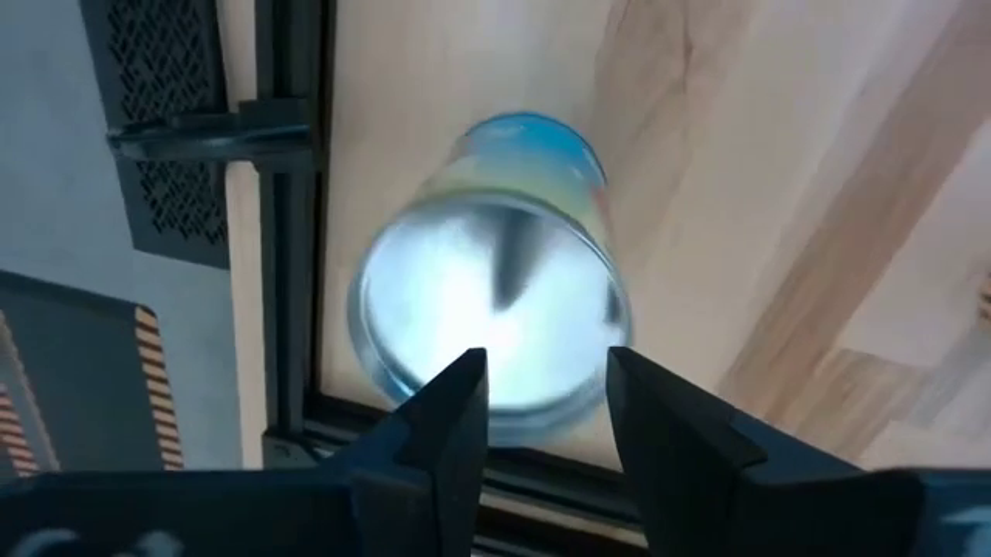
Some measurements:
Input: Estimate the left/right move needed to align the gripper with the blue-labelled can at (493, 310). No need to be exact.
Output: Left 12mm.
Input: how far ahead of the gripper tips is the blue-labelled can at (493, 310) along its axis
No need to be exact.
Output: 19mm.
